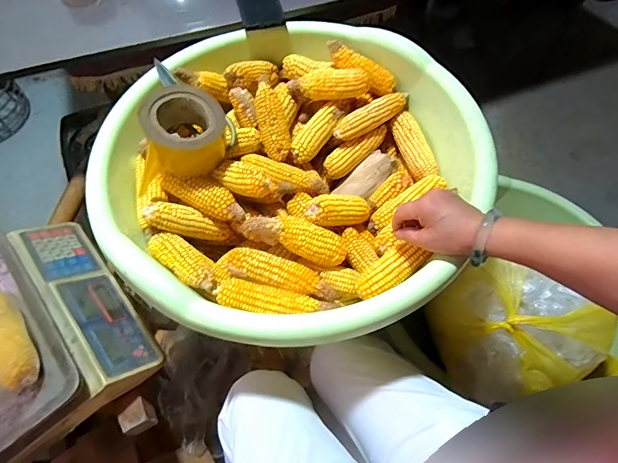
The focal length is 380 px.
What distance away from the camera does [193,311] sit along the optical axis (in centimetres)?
42.7

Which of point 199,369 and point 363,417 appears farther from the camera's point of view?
point 199,369

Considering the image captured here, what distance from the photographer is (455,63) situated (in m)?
1.730

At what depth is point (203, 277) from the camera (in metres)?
0.508

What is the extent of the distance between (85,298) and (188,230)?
208 millimetres

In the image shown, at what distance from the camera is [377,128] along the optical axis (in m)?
0.658

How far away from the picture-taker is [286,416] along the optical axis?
0.455 meters

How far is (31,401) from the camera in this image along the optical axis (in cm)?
48.6

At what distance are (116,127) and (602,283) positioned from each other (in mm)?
640

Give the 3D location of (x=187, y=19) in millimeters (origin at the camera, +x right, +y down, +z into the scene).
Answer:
(-407, -708, 1264)

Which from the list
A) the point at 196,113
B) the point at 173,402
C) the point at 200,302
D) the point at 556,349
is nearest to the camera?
the point at 200,302

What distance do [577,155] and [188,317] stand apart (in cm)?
148.6

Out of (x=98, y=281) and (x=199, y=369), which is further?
(x=199, y=369)

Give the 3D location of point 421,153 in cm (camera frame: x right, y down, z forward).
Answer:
(19.0, -13.2, 63.9)

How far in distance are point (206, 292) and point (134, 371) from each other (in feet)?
0.565

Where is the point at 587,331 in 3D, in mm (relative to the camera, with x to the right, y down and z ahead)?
(436, 156, 591)

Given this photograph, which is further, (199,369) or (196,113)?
(199,369)

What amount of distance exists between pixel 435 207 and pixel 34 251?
62.7 centimetres

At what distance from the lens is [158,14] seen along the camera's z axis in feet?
4.018

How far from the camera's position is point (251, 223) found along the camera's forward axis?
53.5cm

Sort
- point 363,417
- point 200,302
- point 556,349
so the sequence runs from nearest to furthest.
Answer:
point 200,302 < point 363,417 < point 556,349

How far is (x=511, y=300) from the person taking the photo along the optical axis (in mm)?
630

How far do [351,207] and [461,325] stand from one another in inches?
12.24
